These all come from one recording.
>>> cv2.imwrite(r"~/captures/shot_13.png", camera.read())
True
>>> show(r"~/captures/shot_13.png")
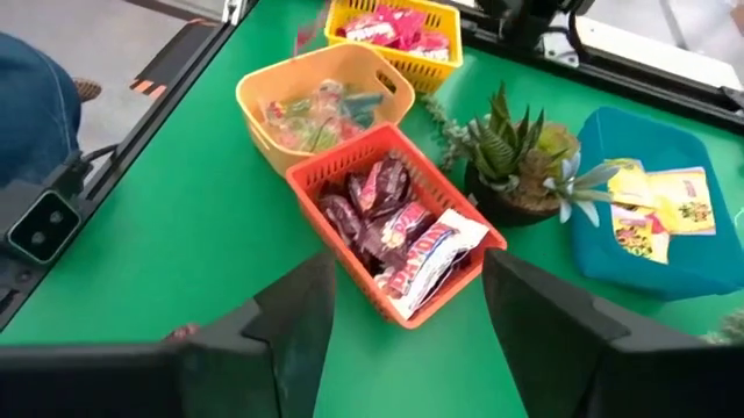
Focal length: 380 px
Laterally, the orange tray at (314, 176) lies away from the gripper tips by 2.3 inches to the left.
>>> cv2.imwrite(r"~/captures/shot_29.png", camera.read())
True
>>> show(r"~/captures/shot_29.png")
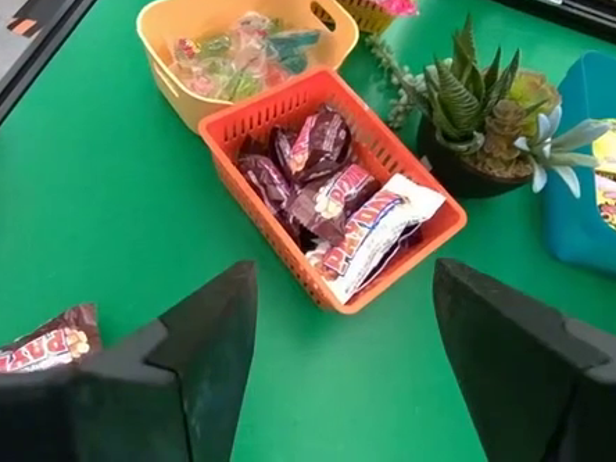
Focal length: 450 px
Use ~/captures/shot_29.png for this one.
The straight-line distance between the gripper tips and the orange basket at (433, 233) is 8.3 inches.
